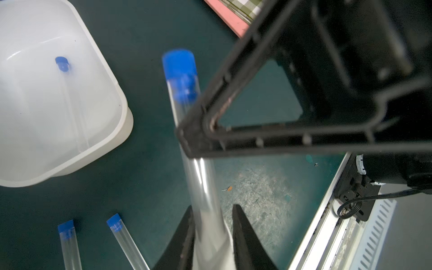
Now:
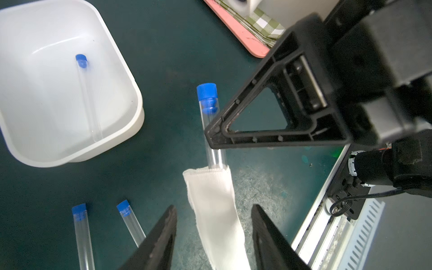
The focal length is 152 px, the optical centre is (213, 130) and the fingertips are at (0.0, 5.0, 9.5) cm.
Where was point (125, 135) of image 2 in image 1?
[111, 144]
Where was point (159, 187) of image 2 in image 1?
[152, 198]
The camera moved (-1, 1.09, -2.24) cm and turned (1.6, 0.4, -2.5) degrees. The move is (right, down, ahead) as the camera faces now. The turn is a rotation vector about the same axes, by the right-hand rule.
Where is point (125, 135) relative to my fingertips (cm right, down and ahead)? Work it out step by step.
Match in image 1: (111, 144)
Lens distortion: small
Corrected for the turn = (111, 144) rotated by (-1.6, -0.4, 2.5) degrees = (109, 144)
Parallax in x = 109 − 125 = -16 px
Pixels from centre = 109 − 213 = -104 px
Depth = (focal length × move right − pixels from centre × move ahead) / parallax = (152 × (-1) − (-104) × (-2.24)) / (-16) = (-152 − 232.96) / (-16) = -384.96 / (-16) = 24.1 cm
Right of the camera = (x − centre x) × depth / focal length = (125 − 213) × 24.1 / 152 = -14.0 cm
Down from the camera = (y − centre y) × depth / focal length = (135 − 130) × 24.1 / 152 = 0.8 cm
Offset = (right, down, depth) − fingertips = (-14.0, 0.8, 24.1) − (0.0, 5.0, 9.5) = (-14.0, -4.2, 14.6) cm
Would the fingertips close on that exact spot? no
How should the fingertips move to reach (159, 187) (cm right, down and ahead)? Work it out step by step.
Match in image 1: (152, 198)
Lens distortion: small, but non-square pixels can throw off triangulation
Estimated depth ≈ 25.6 cm
Right of the camera ≈ -9.2 cm
Down from the camera ≈ 9.0 cm
Offset = (right, down, depth) − fingertips = (-9.2, 9.0, 25.6) − (0.0, 5.0, 9.5) = (-9.2, 4.0, 16.1) cm
Would the fingertips close on that exact spot? no
